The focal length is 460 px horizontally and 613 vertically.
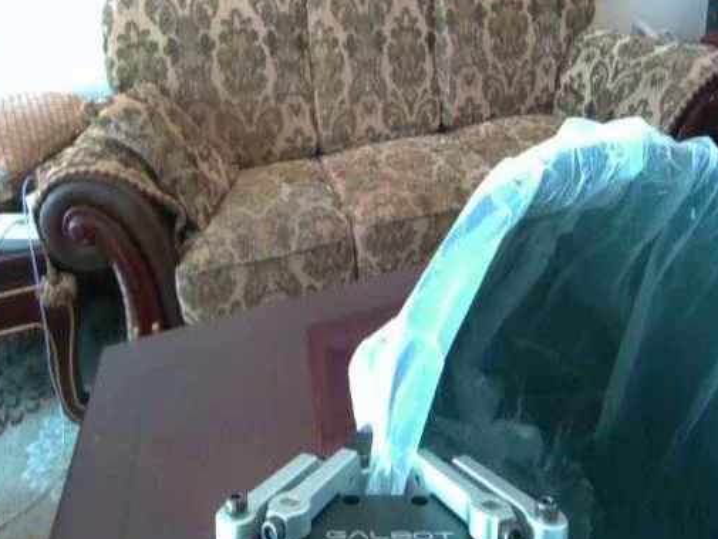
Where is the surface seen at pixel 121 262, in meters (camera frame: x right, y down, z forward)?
(-0.662, -0.015, 1.270)

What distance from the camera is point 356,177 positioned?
1.63 m

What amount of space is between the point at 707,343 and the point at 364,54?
173.9 centimetres

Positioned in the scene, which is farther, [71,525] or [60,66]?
[60,66]

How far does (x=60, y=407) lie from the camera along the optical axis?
5.165ft

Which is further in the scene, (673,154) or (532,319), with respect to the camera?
(532,319)

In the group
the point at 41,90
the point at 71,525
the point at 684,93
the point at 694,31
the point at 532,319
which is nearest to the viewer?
the point at 532,319

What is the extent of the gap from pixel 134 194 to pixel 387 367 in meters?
1.25

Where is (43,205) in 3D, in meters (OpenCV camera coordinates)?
(-0.828, -0.125, 1.191)

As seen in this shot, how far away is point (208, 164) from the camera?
150.9 centimetres

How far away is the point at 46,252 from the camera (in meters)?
1.23

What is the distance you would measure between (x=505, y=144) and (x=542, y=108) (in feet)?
1.37

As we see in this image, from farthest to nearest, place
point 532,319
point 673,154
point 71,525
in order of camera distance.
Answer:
1. point 71,525
2. point 532,319
3. point 673,154

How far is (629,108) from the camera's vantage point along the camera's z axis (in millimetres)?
1712

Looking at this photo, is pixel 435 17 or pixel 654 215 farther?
pixel 435 17

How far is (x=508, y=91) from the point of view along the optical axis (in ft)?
6.53

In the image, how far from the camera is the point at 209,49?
1.70 m

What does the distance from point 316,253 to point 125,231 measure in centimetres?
52.9

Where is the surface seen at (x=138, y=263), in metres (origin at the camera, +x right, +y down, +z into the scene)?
(-0.622, -0.012, 1.288)

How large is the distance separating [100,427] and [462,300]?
0.76 metres

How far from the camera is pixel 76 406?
4.778 feet

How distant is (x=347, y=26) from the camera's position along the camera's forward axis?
1.83 metres

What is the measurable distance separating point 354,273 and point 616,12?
1948 mm
